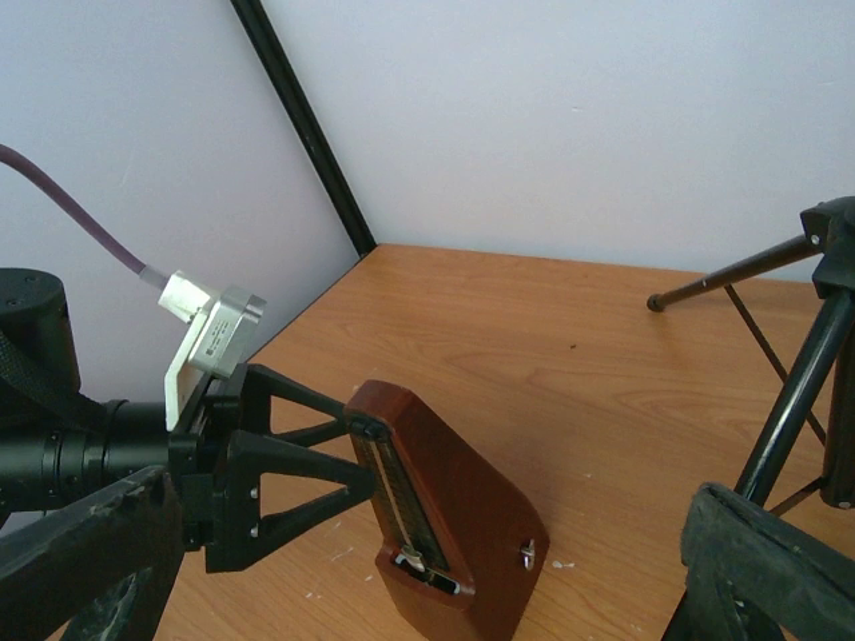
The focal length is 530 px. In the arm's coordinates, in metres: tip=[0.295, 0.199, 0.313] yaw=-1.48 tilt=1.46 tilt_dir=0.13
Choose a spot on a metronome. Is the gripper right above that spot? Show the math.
Metronome: at (461, 521)
Where the gripper would land: below the image
Offset right in the image ≈ -0.047 m
Offset up in the image ≈ 0.130 m
Image right, in the arm's axes = (cos(yaw), sin(yaw)) = (cos(-1.48), sin(-1.48)) = (0.091, -0.996)
Image up, in the arm's axes = (-sin(yaw), cos(yaw)) = (0.996, 0.091)
Move = offset right × image right + offset up × image up = -0.047 × (0.091, -0.996) + 0.130 × (0.996, 0.091) = (0.125, 0.059) m
Goal = tip + move = (0.295, 0.199) + (0.125, 0.059) = (0.420, 0.258) m
Length of the move = √(0.125² + 0.059²) = 0.138 m
Lined up (within 0.02 m)? 0.138 ≥ 0.02, so no
